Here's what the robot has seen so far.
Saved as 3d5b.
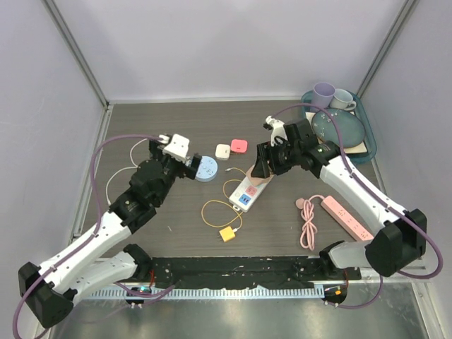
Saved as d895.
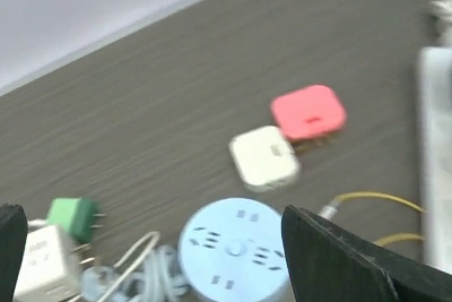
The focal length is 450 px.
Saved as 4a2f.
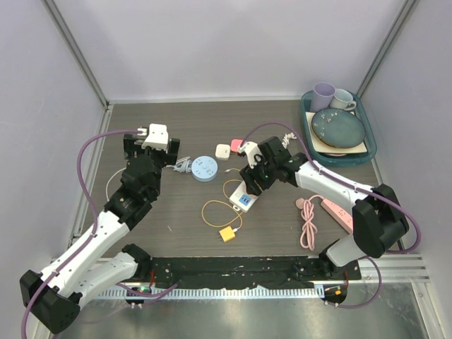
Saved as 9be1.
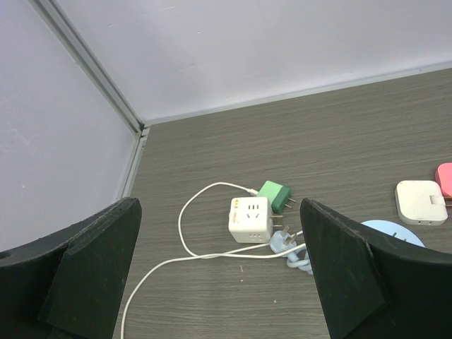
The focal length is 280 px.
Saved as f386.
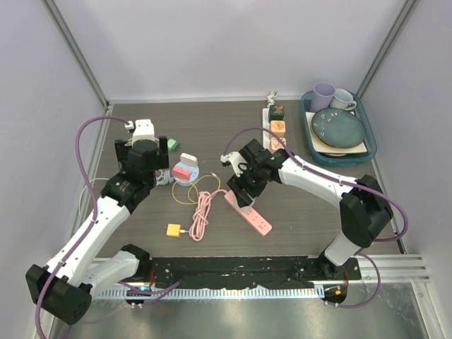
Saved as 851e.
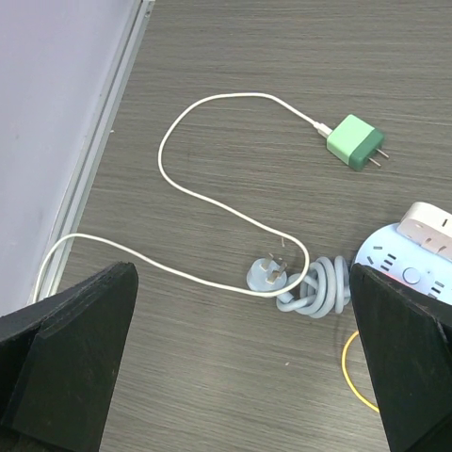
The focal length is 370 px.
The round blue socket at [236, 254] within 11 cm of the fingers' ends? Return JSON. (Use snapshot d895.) {"value": false}
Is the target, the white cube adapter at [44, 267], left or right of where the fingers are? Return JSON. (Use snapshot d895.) {"value": "left"}
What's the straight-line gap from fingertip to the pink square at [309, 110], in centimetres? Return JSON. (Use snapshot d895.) {"value_cm": 35.6}
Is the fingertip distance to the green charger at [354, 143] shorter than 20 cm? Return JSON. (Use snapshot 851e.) {"value": false}
